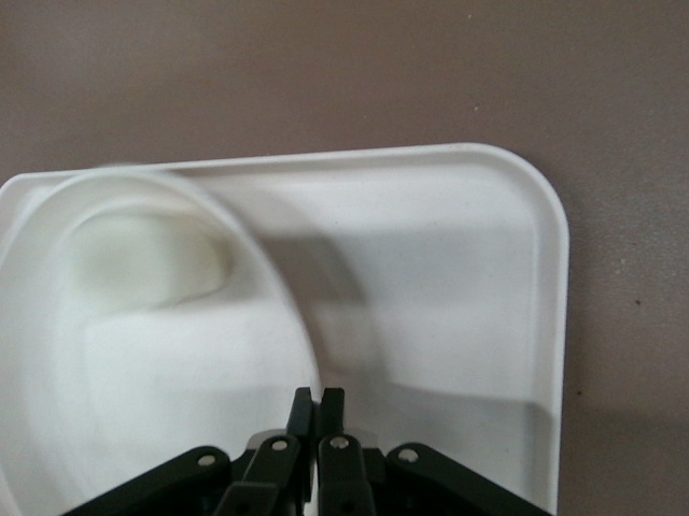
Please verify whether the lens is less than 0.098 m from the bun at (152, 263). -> no
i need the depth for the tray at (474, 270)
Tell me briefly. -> Estimated at 0.154 m.
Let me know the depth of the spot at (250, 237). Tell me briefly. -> Around 0.185 m.
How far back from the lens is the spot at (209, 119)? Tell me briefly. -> The camera is 0.202 m from the spot at (209, 119).
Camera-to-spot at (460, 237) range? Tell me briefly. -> Roughly 0.156 m from the viewpoint.
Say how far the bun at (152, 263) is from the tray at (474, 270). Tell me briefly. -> About 0.138 m.
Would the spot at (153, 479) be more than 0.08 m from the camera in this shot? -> yes
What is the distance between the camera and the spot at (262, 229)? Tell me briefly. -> 0.188 m.
